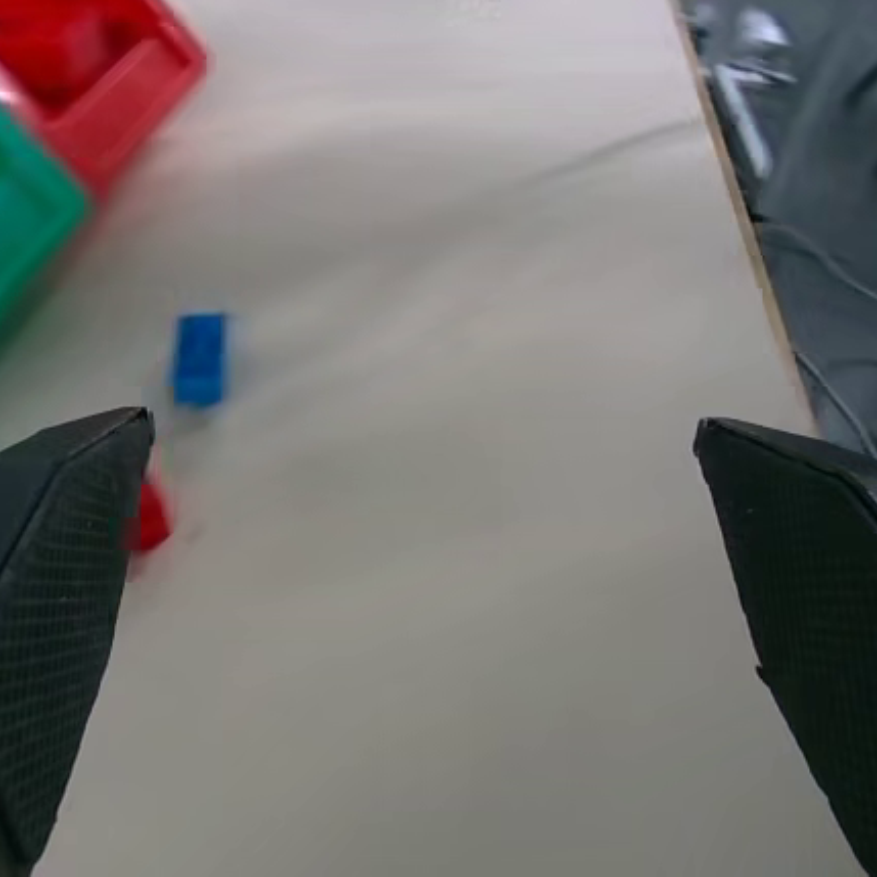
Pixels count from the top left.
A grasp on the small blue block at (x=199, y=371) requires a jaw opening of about 15 mm.
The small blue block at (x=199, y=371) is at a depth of 238 mm.
